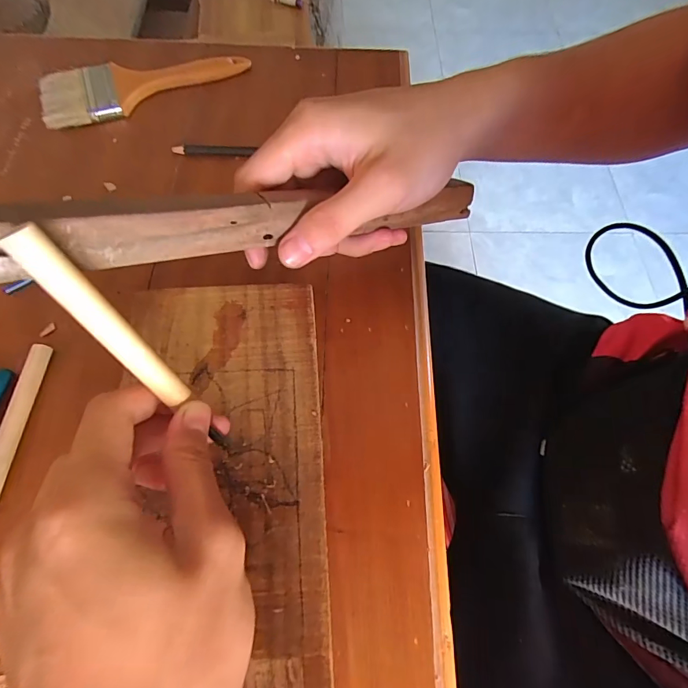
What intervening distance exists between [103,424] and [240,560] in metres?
0.07

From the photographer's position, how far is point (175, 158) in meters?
0.36

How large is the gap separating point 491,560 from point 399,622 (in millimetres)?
164

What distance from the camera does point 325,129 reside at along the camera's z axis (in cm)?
19.8

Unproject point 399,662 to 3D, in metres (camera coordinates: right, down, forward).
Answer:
(0.029, 0.169, 0.216)

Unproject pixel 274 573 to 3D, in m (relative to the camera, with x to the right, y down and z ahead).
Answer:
(-0.033, 0.111, 0.196)

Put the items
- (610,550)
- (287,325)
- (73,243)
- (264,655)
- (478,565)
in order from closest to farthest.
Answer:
1. (73,243)
2. (264,655)
3. (287,325)
4. (610,550)
5. (478,565)

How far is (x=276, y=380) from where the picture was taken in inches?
9.29

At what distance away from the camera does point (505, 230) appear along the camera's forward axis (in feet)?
4.02

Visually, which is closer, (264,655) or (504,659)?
(264,655)

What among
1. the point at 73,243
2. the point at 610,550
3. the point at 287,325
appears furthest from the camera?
the point at 610,550

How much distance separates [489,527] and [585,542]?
0.07m

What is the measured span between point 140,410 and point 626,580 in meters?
0.34

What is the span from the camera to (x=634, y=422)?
1.083ft

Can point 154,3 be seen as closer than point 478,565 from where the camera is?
No

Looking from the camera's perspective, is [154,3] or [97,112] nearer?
[97,112]

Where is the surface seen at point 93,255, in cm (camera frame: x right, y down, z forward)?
(-10.0, -3.5, 16.2)

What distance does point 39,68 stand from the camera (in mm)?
420

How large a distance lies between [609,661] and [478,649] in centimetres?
9.1

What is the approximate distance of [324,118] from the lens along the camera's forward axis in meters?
0.20

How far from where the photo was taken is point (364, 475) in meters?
0.26

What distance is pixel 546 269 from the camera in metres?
1.16

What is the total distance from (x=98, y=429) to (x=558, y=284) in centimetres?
122.6
